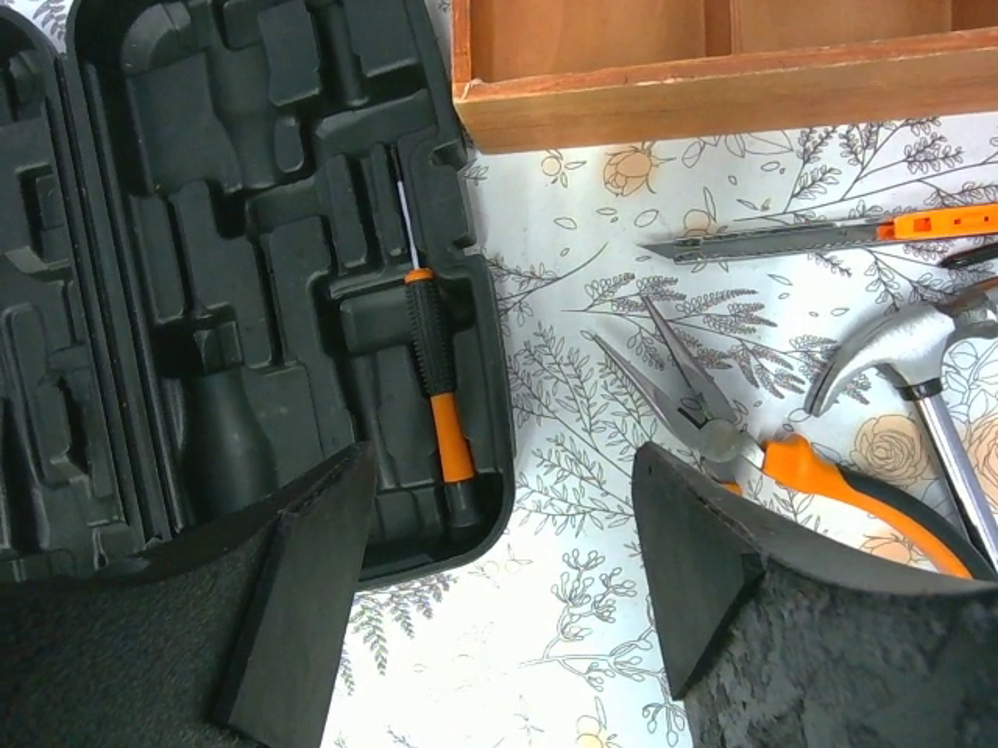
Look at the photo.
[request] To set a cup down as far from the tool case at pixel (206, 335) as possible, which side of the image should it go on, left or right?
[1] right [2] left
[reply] [1] right
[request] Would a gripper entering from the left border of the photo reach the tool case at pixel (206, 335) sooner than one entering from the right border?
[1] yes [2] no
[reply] [1] yes
